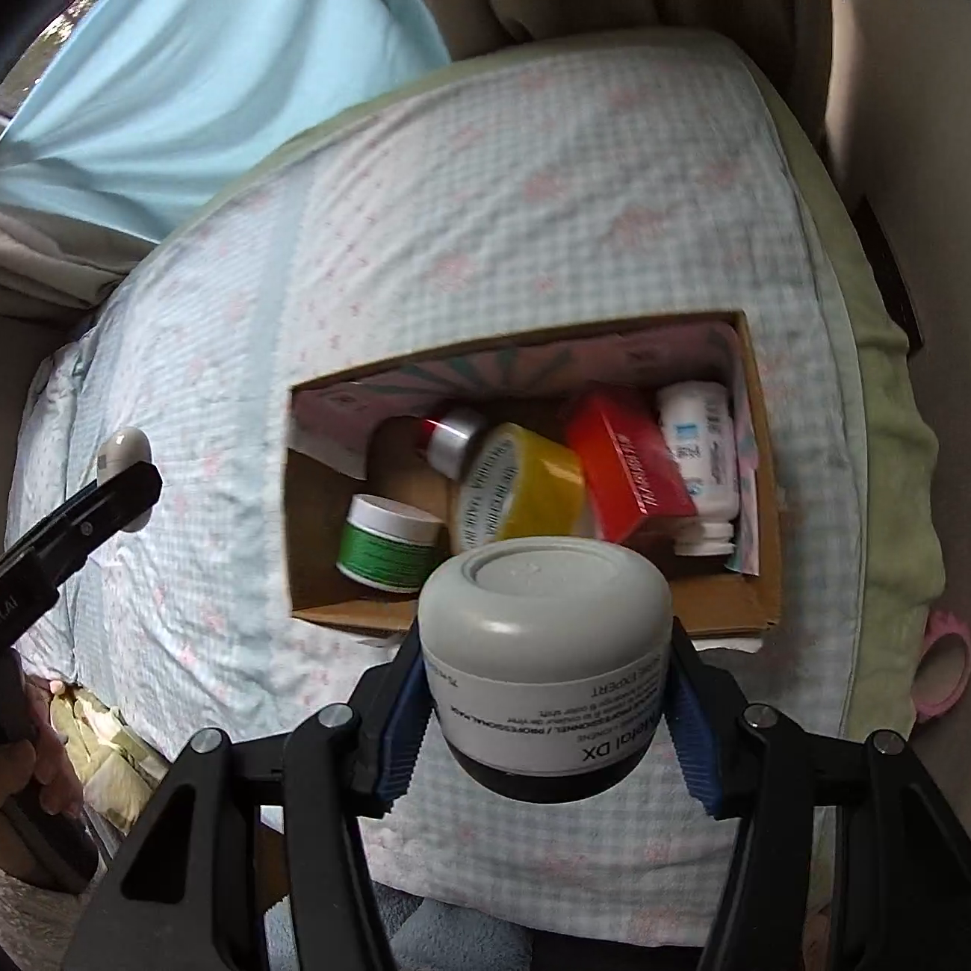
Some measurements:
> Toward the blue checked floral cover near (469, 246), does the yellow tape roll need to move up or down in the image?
up
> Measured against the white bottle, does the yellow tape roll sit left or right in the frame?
left
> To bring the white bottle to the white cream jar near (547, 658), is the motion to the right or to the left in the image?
left
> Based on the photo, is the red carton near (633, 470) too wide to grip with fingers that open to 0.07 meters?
no
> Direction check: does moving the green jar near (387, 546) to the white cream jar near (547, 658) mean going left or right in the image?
right
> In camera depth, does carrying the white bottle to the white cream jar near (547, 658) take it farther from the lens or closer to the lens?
closer
